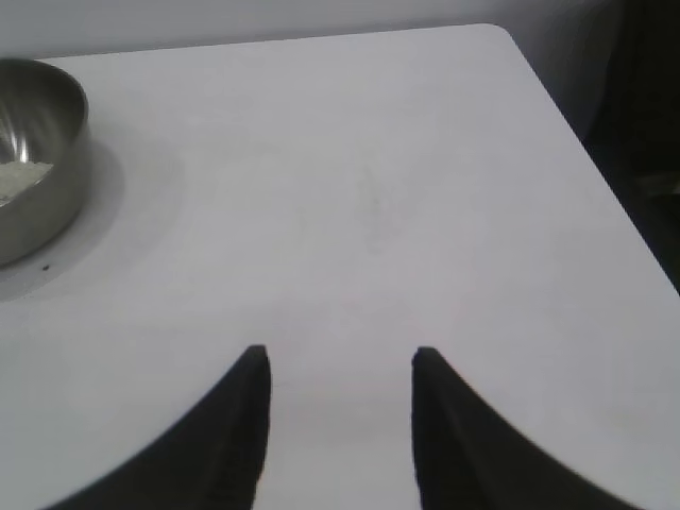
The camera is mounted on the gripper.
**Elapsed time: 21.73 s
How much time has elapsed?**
The elapsed time is 21.73 s.

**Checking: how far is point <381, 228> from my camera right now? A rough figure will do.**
roughly 17 in

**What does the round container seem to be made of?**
Grey metal

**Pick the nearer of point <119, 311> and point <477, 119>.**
point <119, 311>

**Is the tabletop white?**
Yes, it is

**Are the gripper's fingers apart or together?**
The gripper's fingers are apart.

